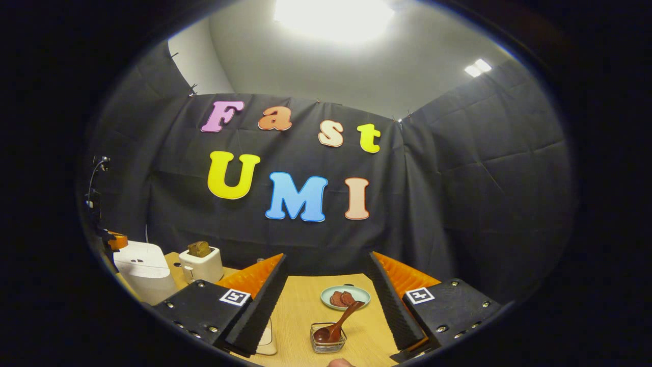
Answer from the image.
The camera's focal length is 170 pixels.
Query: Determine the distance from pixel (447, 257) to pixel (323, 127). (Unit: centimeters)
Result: 124.0
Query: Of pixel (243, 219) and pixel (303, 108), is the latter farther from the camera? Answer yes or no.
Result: yes
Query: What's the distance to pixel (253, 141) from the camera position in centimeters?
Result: 94.5
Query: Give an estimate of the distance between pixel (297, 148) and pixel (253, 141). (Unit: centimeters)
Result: 29.7
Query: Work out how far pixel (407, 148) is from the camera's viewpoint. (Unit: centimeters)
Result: 120.6
